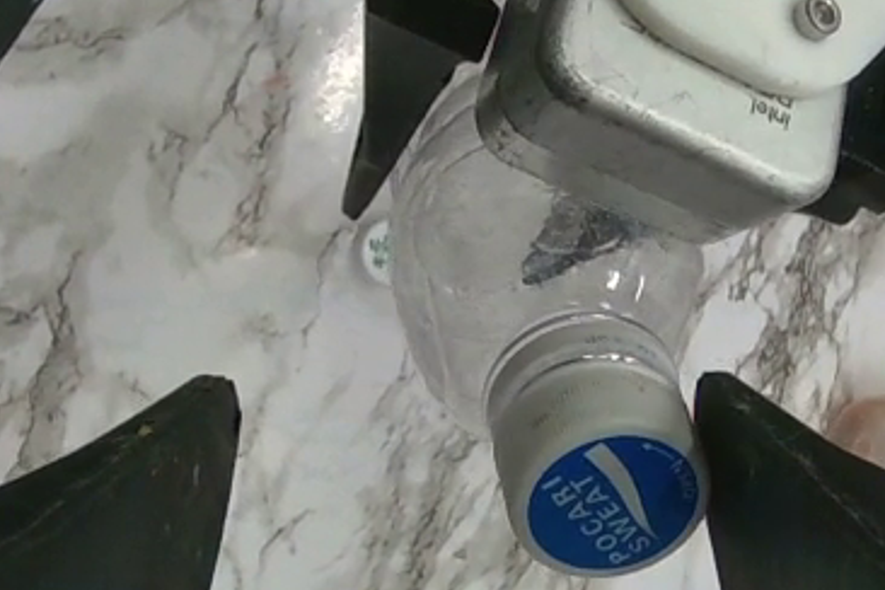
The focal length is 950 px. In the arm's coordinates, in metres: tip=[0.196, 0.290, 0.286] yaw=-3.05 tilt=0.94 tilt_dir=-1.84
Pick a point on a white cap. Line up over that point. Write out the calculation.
White cap: pixel (603, 479)
Going straight down, the gripper lands at: (461, 398)
Error right in the picture ≈ 0.010 m
Error up in the picture ≈ -0.009 m
Picture right, in the arm's axes = (cos(yaw), sin(yaw)) = (cos(-3.05), sin(-3.05)) = (-0.996, -0.091)
Picture up, in the arm's axes = (-sin(yaw), cos(yaw)) = (0.091, -0.996)
Move = error right × picture right + error up × picture up = 0.010 × (-0.996, -0.091) + (-0.009) × (0.091, -0.996) = (-0.011, 0.008) m
New position = tip + move = (0.196, 0.290) + (-0.011, 0.008) = (0.185, 0.298) m
Distance to move = √((-0.011)² + 0.008²) = 0.014 m
Lined up to begin with (within 0.02 m)? 0.014 < 0.02, so yes
